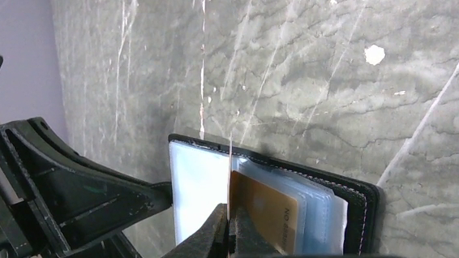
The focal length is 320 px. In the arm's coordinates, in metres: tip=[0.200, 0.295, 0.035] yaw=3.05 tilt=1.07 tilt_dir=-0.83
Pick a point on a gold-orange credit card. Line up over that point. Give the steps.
Gold-orange credit card: at (272, 209)
Where the gripper would land: (259, 203)
Error right in the image ≈ 0.009 m
Error up in the image ≈ -0.001 m
Image right, in the arm's axes = (cos(yaw), sin(yaw)) = (cos(3.05), sin(3.05)) = (-0.996, 0.091)
Image up, in the arm's axes = (-sin(yaw), cos(yaw)) = (-0.091, -0.996)
Move = error right * image right + error up * image up = 0.009 * (-0.996, 0.091) + (-0.001) * (-0.091, -0.996) = (-0.009, 0.002) m
Goal = tip + move = (0.200, 0.295) + (-0.009, 0.002) = (0.191, 0.297) m
Distance to move = sqrt((-0.009)^2 + 0.002^2) = 0.009 m
Lined up already (within 0.02 m)? 0.009 < 0.02, so yes
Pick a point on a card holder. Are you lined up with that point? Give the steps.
Card holder: at (363, 195)
Where the gripper would land: (259, 203)
Error right in the image ≈ 0.049 m
Error up in the image ≈ 0.015 m
Image right, in the arm's axes = (cos(yaw), sin(yaw)) = (cos(3.05), sin(3.05)) = (-0.996, 0.091)
Image up, in the arm's axes = (-sin(yaw), cos(yaw)) = (-0.091, -0.996)
Move = error right * image right + error up * image up = 0.049 * (-0.996, 0.091) + 0.015 * (-0.091, -0.996) = (-0.050, -0.010) m
Goal = tip + move = (0.200, 0.295) + (-0.050, -0.010) = (0.150, 0.285) m
Distance to move = sqrt((-0.050)^2 + (-0.010)^2) = 0.051 m
Lined up (within 0.02 m)? 0.051 >= 0.02, so no
